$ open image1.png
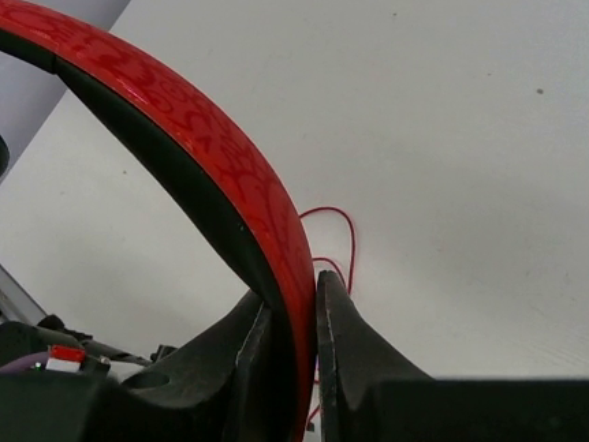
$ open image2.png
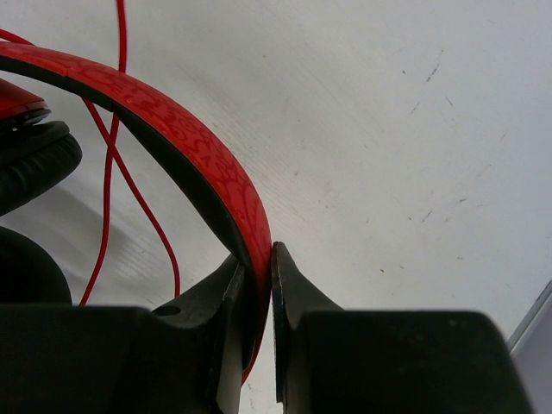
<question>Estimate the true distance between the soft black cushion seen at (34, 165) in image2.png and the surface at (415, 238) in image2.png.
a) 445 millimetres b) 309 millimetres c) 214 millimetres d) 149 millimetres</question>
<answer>b</answer>
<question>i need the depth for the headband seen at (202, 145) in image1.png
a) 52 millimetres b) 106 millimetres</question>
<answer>b</answer>
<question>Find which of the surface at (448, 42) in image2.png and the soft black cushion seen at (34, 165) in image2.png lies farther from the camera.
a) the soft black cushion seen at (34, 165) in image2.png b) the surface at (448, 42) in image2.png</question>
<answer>b</answer>
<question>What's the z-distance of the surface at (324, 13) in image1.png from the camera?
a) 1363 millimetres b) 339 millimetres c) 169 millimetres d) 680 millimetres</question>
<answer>d</answer>
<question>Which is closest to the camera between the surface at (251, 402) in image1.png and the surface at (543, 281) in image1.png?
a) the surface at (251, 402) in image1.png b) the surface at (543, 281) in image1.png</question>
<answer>a</answer>
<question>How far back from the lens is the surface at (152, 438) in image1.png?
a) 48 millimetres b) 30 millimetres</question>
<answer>a</answer>
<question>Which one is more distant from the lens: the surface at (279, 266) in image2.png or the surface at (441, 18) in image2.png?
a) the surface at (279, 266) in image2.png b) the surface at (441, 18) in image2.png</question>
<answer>b</answer>
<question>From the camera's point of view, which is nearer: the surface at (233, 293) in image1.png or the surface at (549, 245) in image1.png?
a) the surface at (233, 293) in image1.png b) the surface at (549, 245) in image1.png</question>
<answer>b</answer>
